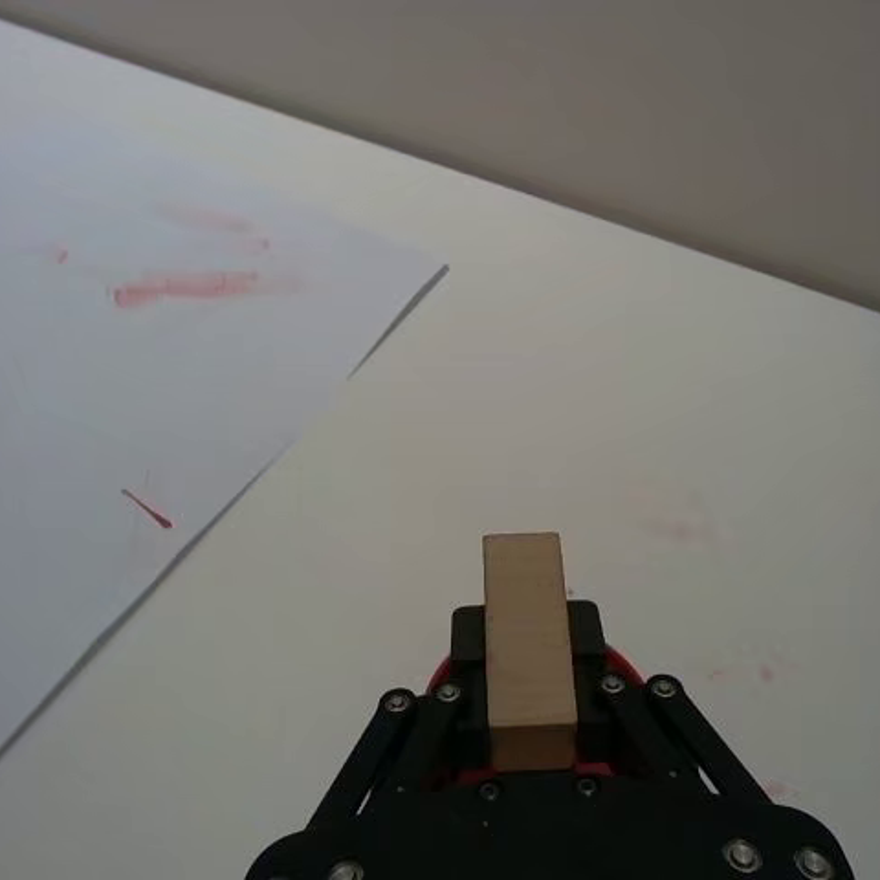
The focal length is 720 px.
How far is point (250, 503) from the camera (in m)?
0.24
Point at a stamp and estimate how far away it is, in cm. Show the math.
Pixel: (527, 631)
Opposite edges: (484, 653), (570, 649)
Apparent size = √((570 − 484)² + (653 − 649)²) = 86 px
Real size ≈ 1.8 cm
Distance from the camera = focal length × real size ÷ apparent size = 720 × 1.8 ÷ 86 = 15.1 cm
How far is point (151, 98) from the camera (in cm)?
37.3
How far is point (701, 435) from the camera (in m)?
0.30
